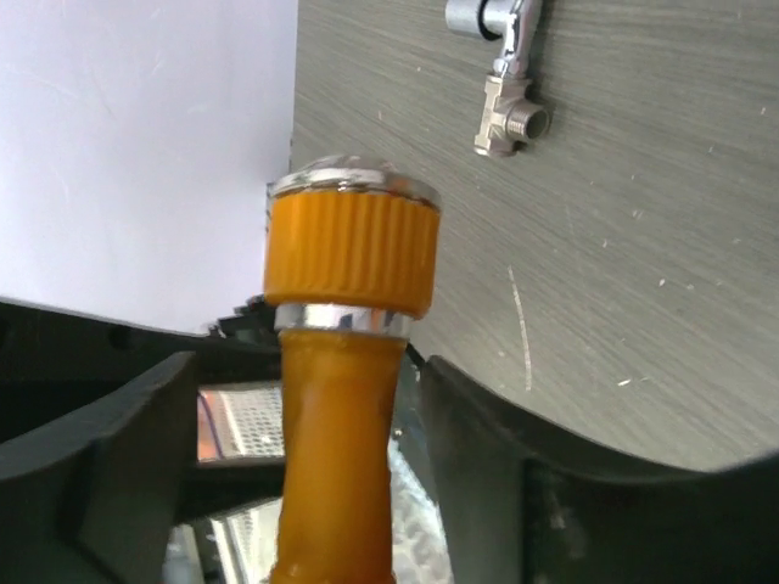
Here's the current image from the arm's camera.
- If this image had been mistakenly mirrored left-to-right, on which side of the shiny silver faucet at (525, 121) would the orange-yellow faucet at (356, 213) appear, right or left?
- right
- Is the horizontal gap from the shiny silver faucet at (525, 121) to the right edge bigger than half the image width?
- no
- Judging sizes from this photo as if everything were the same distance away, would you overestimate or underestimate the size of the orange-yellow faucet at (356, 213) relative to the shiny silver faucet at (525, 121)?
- overestimate
